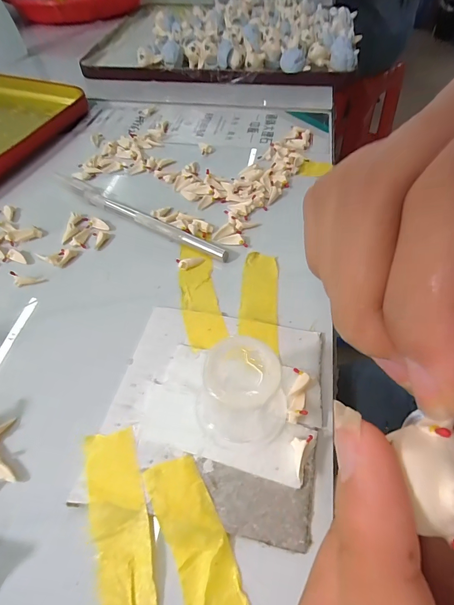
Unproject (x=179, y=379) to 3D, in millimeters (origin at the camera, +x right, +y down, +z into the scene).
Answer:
(-22, 35, 149)

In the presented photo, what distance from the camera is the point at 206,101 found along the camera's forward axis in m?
0.334

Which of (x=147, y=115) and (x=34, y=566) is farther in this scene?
(x=147, y=115)

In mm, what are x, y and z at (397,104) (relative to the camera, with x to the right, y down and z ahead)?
(696, -808, 1343)

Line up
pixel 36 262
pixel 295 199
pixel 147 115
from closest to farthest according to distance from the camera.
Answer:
1. pixel 36 262
2. pixel 295 199
3. pixel 147 115

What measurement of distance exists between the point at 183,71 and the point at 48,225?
0.238m

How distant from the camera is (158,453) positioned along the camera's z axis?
5.21 inches

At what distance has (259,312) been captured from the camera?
0.574ft

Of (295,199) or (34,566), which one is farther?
(295,199)

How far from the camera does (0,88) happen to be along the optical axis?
1.140 feet

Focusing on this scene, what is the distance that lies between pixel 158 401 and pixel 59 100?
1.129 ft

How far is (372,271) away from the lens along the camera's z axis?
70 millimetres

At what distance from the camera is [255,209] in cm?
22.8

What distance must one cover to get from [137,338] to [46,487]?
0.237 feet

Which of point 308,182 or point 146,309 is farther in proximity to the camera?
point 308,182

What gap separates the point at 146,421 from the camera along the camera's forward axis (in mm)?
140

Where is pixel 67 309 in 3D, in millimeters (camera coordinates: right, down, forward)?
(-88, 4, 184)

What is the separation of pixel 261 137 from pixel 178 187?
0.322ft

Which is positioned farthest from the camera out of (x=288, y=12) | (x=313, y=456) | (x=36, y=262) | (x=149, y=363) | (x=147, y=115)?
(x=288, y=12)

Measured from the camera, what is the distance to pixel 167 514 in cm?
11.9

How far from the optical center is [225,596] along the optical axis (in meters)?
0.108

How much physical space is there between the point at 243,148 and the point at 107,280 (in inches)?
6.62

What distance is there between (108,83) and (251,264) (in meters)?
0.319
